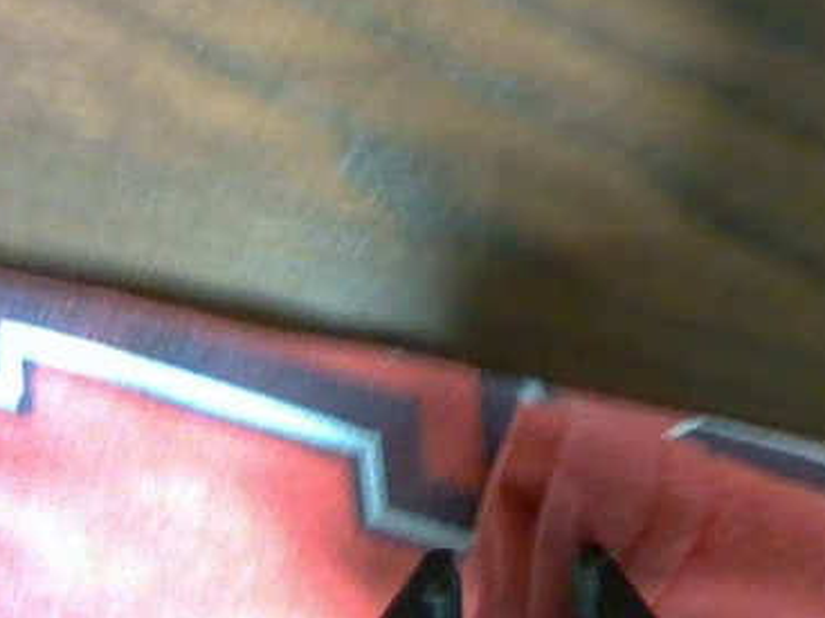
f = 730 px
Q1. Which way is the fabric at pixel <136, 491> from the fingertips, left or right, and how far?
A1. Left by 5 centimeters.

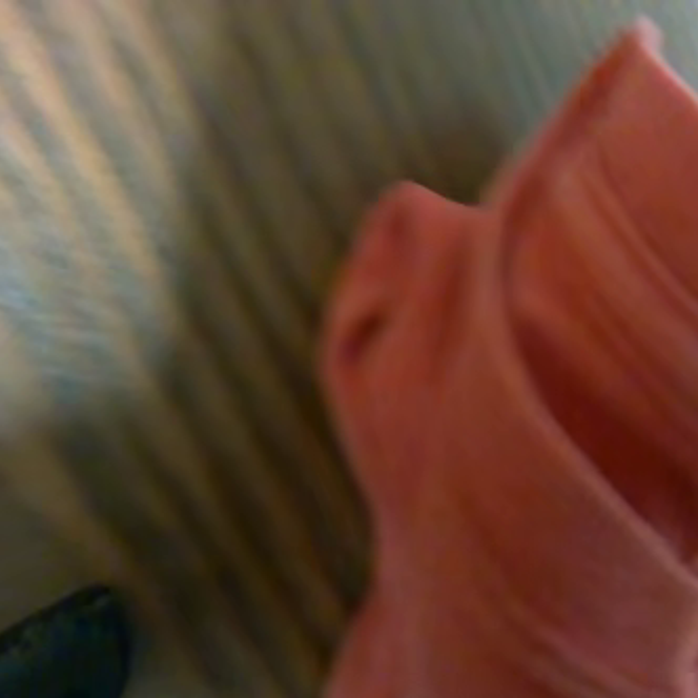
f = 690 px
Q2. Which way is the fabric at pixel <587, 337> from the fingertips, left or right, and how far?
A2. Right by 2 centimeters.

